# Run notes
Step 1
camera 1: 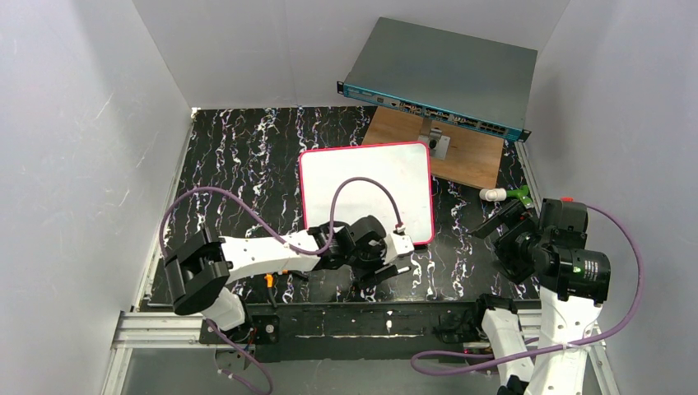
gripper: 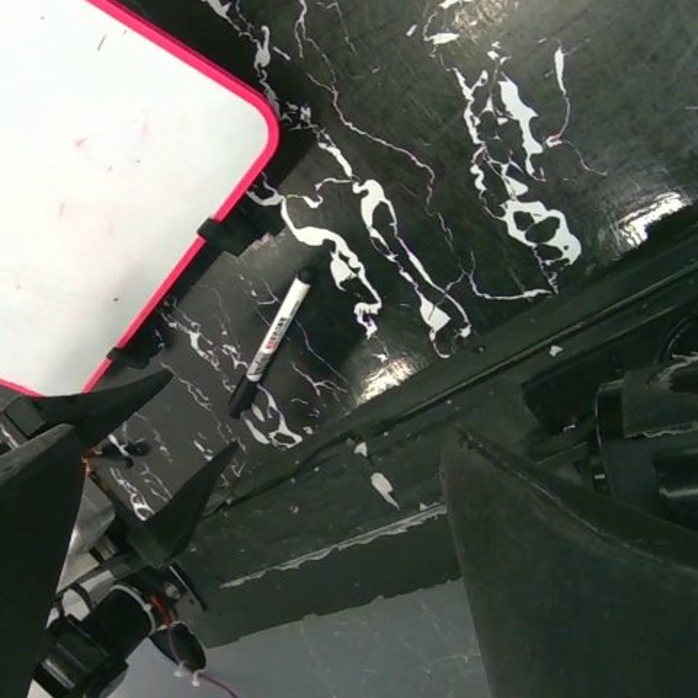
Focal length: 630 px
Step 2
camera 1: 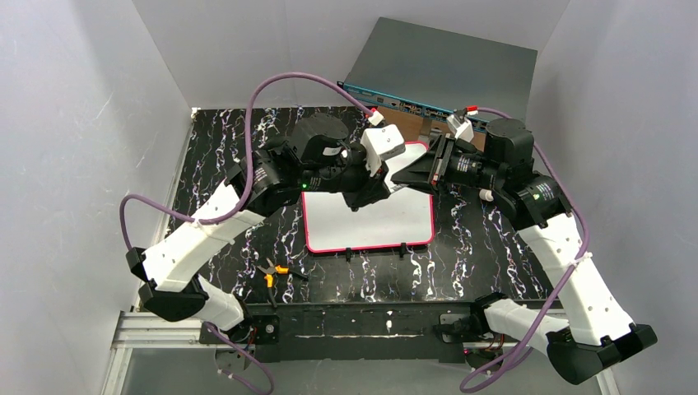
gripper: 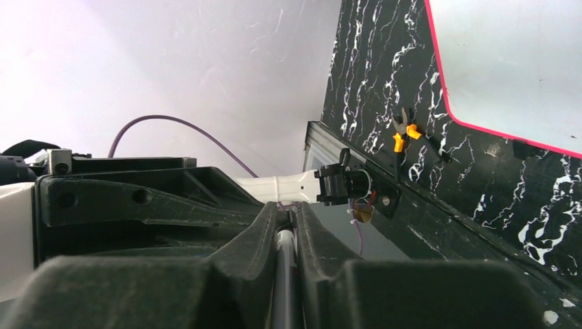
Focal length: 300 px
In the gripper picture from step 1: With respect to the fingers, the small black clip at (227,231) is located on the left.
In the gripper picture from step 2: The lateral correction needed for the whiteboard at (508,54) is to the right.
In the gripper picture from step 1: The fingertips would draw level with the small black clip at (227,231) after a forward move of 217 mm.
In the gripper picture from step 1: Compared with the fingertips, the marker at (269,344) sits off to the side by 11 mm right.
